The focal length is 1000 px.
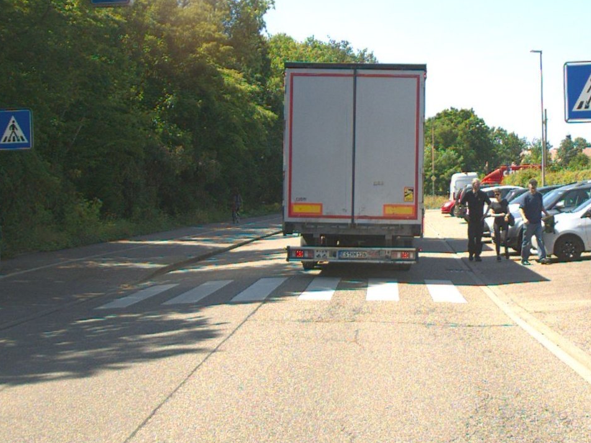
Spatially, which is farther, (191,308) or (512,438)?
(191,308)

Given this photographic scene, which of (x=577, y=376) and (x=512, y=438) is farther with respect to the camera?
(x=577, y=376)

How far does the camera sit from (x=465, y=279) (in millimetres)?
18205

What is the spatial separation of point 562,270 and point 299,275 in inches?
195

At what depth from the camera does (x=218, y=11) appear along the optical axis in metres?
72.6

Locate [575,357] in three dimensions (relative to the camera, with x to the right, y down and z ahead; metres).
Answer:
(2.67, 1.24, 9.42)

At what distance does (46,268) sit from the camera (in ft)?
71.3

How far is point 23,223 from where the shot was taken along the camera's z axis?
28834 mm

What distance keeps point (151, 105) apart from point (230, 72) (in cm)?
1308

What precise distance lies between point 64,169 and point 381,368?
2958 centimetres

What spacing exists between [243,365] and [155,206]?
119 feet

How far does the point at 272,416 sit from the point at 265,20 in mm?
69636

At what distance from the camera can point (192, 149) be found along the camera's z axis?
157 ft

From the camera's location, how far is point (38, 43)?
87.4ft

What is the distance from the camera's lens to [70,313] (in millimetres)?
14934

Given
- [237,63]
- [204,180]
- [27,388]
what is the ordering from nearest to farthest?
[27,388] → [204,180] → [237,63]

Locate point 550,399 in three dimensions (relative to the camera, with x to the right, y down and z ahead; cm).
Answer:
(191, 127, 738)

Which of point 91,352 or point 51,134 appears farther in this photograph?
point 51,134

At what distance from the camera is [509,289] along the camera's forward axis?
16.2 metres

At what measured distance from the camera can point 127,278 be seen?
66.4 ft

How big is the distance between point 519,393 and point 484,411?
764 mm

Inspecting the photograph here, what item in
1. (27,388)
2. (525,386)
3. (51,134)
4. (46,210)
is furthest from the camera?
(51,134)

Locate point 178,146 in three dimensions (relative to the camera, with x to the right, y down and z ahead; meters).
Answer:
(-5.33, -3.31, 46.48)
